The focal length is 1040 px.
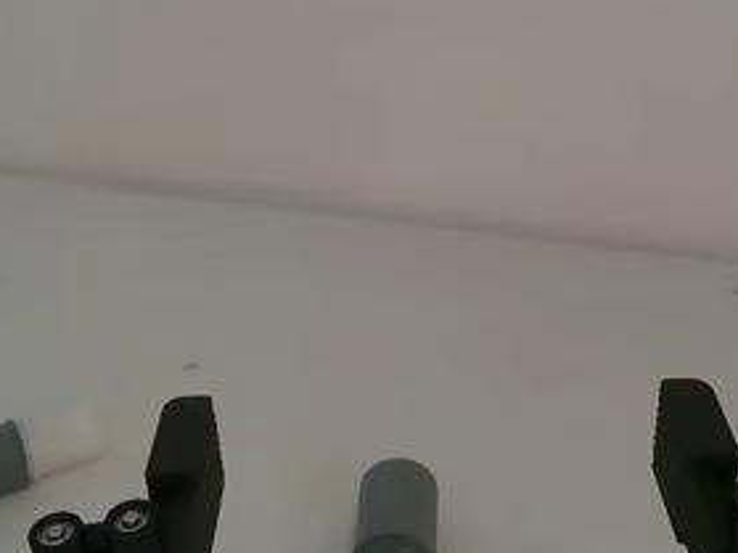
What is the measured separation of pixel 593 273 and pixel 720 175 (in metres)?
0.092

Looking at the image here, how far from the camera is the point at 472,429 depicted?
0.432 meters

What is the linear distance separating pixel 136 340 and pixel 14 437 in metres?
0.093

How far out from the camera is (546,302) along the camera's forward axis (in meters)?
0.512

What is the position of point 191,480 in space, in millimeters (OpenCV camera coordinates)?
(-26, 30, 157)

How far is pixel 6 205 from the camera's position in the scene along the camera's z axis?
599 millimetres

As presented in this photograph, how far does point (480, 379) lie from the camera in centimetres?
46.0

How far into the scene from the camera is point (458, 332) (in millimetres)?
492

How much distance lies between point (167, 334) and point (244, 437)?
87 millimetres

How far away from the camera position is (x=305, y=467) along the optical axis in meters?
0.412

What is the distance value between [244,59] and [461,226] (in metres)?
0.156

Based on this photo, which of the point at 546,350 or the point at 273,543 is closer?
the point at 273,543

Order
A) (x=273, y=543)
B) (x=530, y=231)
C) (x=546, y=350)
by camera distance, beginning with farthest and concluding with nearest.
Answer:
(x=530, y=231) > (x=546, y=350) > (x=273, y=543)

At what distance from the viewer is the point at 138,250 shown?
55.7 centimetres

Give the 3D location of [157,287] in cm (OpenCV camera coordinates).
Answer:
(-10.6, 0.5, 52.6)

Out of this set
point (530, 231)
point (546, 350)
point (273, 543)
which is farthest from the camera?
point (530, 231)

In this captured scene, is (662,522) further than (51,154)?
No

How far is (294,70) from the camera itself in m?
0.572

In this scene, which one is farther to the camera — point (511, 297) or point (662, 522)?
point (511, 297)

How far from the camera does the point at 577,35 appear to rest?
1.727 feet

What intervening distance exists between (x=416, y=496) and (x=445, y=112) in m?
0.264

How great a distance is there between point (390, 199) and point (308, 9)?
0.121 meters

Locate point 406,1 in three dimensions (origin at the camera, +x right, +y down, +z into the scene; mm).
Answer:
(19, -144, 536)
